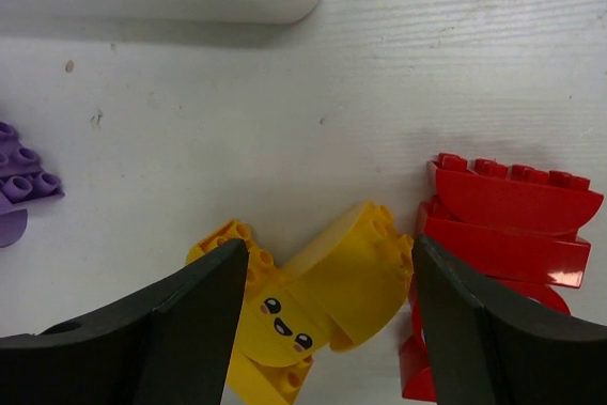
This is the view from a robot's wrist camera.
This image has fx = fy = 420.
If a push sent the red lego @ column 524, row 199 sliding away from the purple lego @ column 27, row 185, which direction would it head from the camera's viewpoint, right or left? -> right
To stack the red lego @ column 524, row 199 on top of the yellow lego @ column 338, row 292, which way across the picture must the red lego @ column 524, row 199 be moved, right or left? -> left
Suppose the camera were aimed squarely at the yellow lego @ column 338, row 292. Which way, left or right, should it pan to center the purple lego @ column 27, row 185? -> left
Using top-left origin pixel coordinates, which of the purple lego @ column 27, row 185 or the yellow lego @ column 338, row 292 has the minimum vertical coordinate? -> the purple lego
